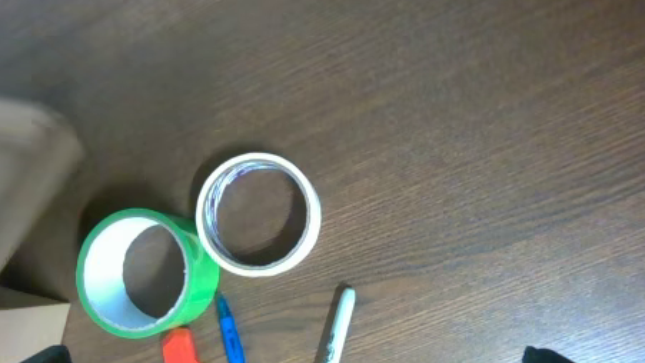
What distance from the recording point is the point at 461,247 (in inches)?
13.23

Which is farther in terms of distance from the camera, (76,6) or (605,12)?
(76,6)

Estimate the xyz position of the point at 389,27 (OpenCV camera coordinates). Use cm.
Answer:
(5.2, -12.0, 37.0)

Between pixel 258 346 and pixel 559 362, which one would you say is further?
pixel 258 346

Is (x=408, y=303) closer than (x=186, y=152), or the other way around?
(x=408, y=303)

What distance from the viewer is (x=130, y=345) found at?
35.5 centimetres

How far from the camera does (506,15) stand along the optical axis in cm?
36.0

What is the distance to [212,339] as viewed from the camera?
348 mm

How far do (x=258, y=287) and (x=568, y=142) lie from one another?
25.0cm

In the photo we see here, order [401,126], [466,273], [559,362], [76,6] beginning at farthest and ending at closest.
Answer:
[76,6] → [401,126] → [466,273] → [559,362]

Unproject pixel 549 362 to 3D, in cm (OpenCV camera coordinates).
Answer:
(4.2, 3.4, 8.6)

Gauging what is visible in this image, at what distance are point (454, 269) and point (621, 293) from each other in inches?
4.33

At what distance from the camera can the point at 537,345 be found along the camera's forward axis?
0.319 meters

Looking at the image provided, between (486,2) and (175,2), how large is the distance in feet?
0.838

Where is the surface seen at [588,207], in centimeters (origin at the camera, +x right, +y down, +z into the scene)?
(18.5, 1.9, 33.0)

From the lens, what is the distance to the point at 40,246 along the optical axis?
0.379 metres

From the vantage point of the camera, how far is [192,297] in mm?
312

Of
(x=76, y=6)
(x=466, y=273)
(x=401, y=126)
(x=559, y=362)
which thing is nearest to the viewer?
(x=559, y=362)

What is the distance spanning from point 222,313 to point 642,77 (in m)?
0.348

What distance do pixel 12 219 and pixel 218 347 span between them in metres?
0.171

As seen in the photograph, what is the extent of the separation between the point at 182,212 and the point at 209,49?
0.138 m

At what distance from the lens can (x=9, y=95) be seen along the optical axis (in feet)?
1.336

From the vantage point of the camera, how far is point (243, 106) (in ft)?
1.232
